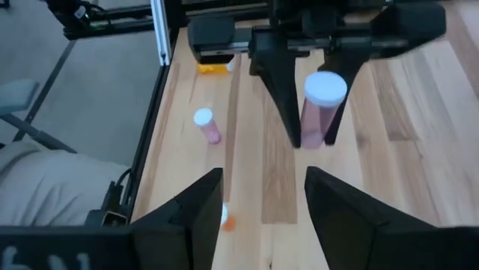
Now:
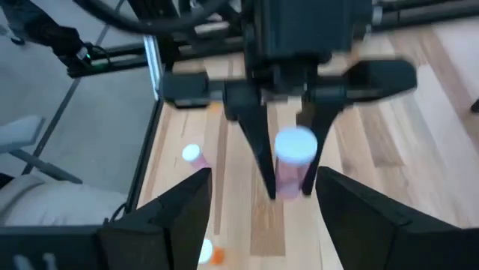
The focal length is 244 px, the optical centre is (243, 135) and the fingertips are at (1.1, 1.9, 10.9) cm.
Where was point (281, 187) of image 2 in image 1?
[306, 135]
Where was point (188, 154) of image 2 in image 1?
[199, 118]
